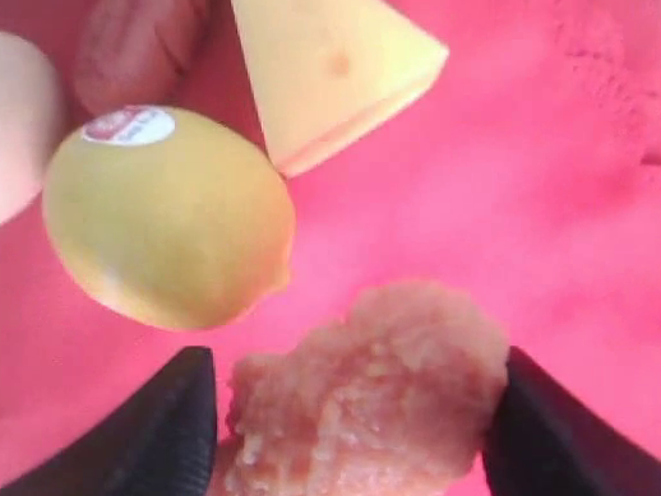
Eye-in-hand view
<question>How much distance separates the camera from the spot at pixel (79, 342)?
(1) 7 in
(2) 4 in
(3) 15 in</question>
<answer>1</answer>
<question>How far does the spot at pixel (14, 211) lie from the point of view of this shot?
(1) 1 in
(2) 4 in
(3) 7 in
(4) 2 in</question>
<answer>3</answer>
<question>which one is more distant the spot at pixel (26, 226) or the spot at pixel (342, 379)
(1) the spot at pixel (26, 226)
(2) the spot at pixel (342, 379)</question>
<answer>1</answer>
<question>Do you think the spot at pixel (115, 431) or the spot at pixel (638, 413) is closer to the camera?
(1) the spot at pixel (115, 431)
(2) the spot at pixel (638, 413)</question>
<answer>1</answer>
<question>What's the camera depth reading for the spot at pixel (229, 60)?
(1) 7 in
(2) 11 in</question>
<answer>1</answer>
